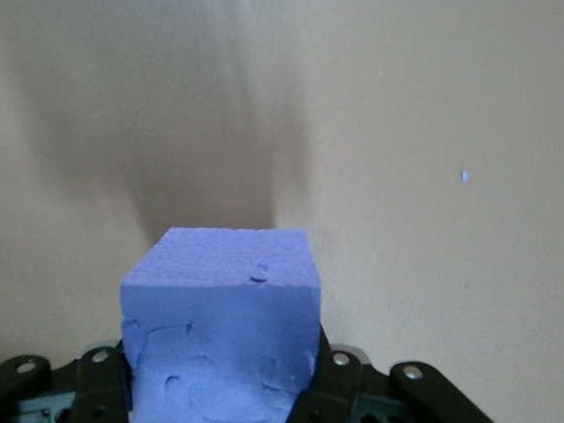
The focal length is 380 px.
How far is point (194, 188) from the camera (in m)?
0.205
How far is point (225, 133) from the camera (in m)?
0.200
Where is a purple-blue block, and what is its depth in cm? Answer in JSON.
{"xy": [219, 303], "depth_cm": 10.9}
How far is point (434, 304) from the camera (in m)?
0.223
